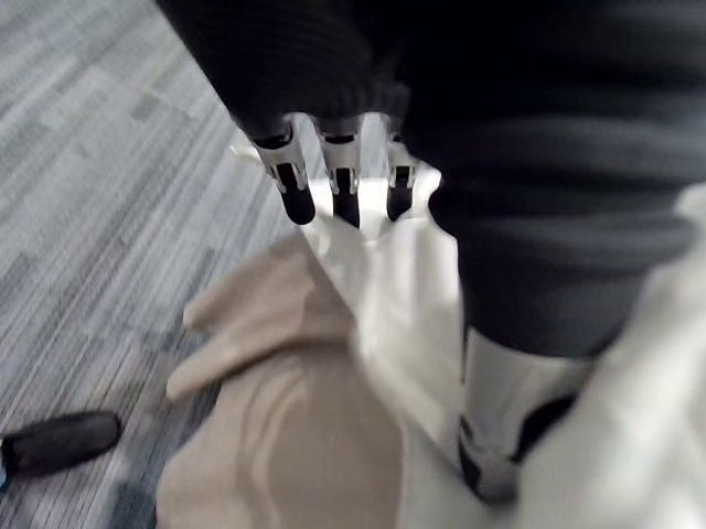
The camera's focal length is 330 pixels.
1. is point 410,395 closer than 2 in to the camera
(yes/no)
no
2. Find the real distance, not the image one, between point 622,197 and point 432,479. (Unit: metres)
0.090 m
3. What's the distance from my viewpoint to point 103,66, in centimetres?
81.9 cm
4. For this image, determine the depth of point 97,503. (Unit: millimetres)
496 mm
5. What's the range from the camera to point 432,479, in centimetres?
10.0 cm
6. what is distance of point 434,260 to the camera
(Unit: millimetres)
141 mm
